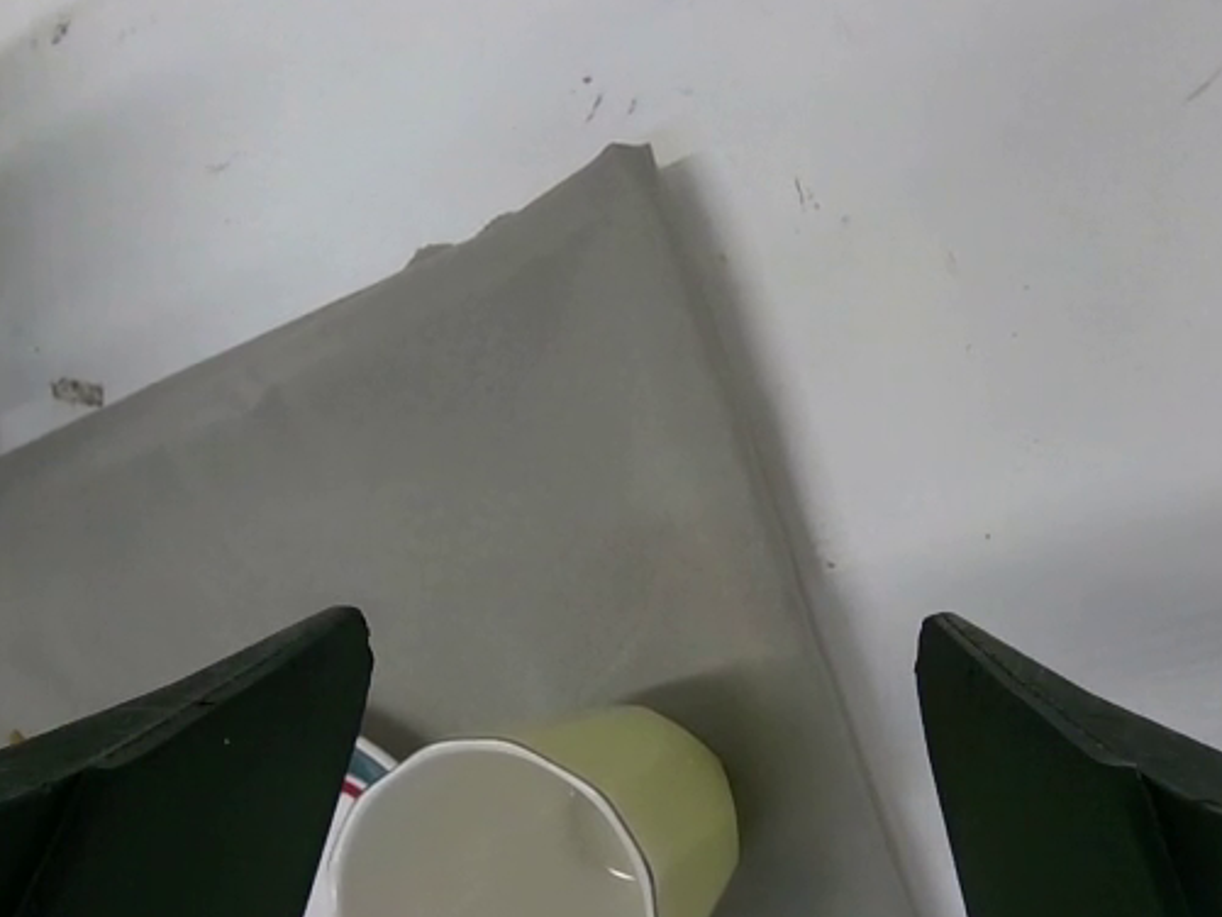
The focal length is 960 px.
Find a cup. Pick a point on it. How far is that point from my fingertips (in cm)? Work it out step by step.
Where the fingertips would meet: at (637, 635), depth ≈ 14.9 cm
Cup: at (513, 910), depth ≈ 26.3 cm
Forward = object depth - fingertip depth = 26.3 - 14.9 = 11.4 cm
Right of the fingertips ≈ -3.9 cm
Down from the fingertips ≈ 9.1 cm
Total distance = √(forward² + right² + down²) = √(11.4² + (-3.9)² + 9.1²) = 15.1 cm
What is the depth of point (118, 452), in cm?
38.7
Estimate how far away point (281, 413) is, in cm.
35.9
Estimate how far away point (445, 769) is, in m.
0.23
